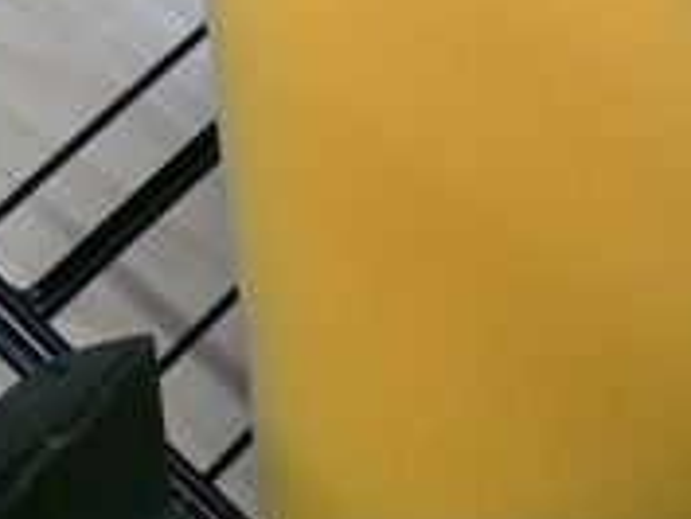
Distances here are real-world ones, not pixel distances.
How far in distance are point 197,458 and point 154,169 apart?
57 mm

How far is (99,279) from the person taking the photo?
0.556 feet

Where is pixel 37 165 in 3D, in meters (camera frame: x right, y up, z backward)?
(-0.059, 0.018, -0.177)

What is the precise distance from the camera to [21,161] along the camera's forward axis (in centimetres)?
17.7

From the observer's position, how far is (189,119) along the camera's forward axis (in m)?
0.178

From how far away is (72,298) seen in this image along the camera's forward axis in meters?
0.168

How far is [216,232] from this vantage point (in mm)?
172

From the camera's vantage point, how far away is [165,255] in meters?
0.171

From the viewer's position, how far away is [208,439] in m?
0.160

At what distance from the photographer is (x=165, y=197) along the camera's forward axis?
6.84 inches

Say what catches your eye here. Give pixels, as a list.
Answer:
- yellow sponge [513,208]

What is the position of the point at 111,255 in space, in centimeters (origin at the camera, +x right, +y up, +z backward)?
(-4.4, 0.0, -17.1)
